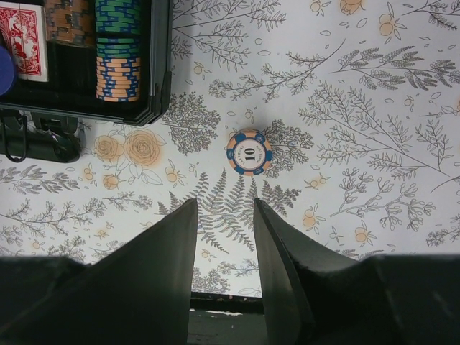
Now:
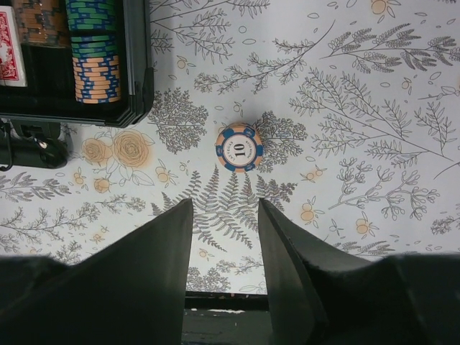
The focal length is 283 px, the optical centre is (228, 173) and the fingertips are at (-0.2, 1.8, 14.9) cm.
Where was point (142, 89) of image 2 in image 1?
[161, 91]
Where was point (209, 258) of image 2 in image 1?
[211, 259]
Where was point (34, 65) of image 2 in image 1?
[57, 62]
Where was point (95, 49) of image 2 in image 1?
[120, 51]
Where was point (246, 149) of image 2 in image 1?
[256, 153]
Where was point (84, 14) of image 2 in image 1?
[113, 18]
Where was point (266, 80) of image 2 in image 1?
[277, 90]
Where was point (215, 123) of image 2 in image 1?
[227, 128]
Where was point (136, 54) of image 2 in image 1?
[158, 57]
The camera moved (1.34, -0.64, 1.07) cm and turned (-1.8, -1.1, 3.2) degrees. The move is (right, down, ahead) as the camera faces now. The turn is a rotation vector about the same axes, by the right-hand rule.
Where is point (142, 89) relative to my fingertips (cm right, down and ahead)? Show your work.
Same point in image 1: (161, 91)
Lens distortion: small
Corrected for the turn = (161, 91) rotated by (1.8, 1.1, -3.2) degrees = (161, 85)
Parallax in x = 161 − 142 = 19 px
Pixels from centre = 161 − 228 = -67 px
Depth = (focal length × move right − pixels from centre × move ahead) ÷ parallax = (283 × 1.34 − (-67) × 1.07) ÷ 19 = (379.22 − (-71.69)) ÷ 19 = 450.91 ÷ 19 = 23.7 cm
Right of the camera = (x − centre x) × depth ÷ focal length = (142 − 228) × 23.7 ÷ 283 = -7.2 cm
Down from the camera = (y − centre y) × depth ÷ focal length = (89 − 173) × 23.7 ÷ 283 = -7.0 cm
From the fingertips = (right, down, depth) − fingertips = (-7.2, -7.0, 23.7) − (-0.2, 1.8, 14.9) = (-7.0, -8.8, 8.8) cm
Between the fingers? no
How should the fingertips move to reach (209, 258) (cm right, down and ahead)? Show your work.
Same point in image 1: (211, 259)
Lens distortion: small
Corrected for the turn = (211, 259) rotated by (1.8, 1.1, -3.2) degrees = (221, 250)
Parallax in x = 221 − 209 = 12 px
Pixels from centre = 221 − 228 = -7 px
Depth = (focal length × move right − pixels from centre × move ahead) ÷ parallax = (283 × 1.34 − (-7) × 1.07) ÷ 12 = (379.22 − (-7.49)) ÷ 12 = 386.71 ÷ 12 = 32.2 cm
Right of the camera = (x − centre x) × depth ÷ focal length = (209 − 228) × 32.2 ÷ 283 = -2.2 cm
Down from the camera = (y − centre y) × depth ÷ focal length = (258 − 173) × 32.2 ÷ 283 = 9.7 cm
From the fingertips = (right, down, depth) − fingertips = (-2.2, 9.7, 32.2) − (-0.2, 1.8, 14.9) = (-2.0, 7.9, 17.3) cm
Between the fingers? no
